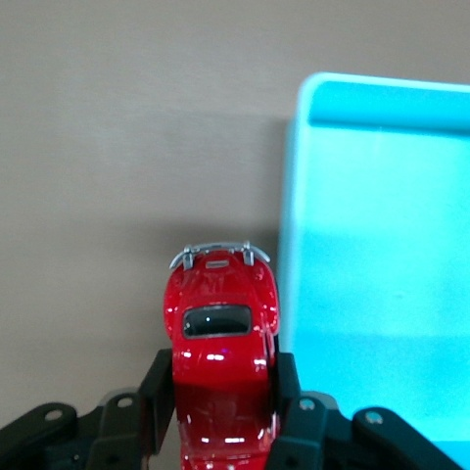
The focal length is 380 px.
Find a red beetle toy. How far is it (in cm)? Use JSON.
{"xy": [219, 323], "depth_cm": 13.6}
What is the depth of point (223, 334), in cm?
13.3
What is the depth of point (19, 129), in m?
0.290
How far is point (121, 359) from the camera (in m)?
0.327
